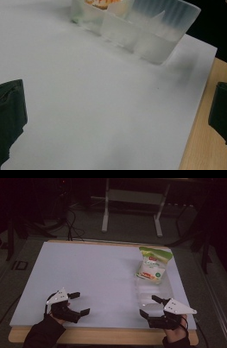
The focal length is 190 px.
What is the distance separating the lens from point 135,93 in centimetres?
26.6

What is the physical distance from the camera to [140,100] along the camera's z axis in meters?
0.258

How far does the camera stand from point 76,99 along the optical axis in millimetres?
225

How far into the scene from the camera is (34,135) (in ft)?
0.568

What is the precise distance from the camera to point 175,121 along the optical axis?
0.248 metres

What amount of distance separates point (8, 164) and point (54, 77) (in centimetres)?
12.2

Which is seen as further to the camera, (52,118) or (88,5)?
(88,5)

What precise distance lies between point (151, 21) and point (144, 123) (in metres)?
0.206

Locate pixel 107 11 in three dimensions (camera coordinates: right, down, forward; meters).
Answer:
(-0.012, -0.138, 0.350)

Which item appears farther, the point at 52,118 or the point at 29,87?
the point at 29,87

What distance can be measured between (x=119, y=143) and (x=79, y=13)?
0.894 feet

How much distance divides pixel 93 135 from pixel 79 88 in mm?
72

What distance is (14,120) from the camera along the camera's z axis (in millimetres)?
75

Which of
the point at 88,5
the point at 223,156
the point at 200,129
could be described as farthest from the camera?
the point at 88,5

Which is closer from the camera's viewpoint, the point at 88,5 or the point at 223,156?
the point at 223,156

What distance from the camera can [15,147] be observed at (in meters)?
0.160

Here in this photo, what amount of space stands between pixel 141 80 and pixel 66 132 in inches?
5.92

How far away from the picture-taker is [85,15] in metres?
0.356

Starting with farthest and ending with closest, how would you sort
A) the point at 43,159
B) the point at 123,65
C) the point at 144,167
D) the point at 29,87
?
the point at 123,65, the point at 29,87, the point at 144,167, the point at 43,159

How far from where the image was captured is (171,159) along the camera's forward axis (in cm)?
20.0

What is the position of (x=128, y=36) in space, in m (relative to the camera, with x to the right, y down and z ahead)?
(0.026, -0.087, 0.338)

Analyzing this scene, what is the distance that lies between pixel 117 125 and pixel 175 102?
0.109 m

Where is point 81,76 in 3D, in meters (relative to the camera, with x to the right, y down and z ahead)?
(-0.045, -0.012, 0.260)
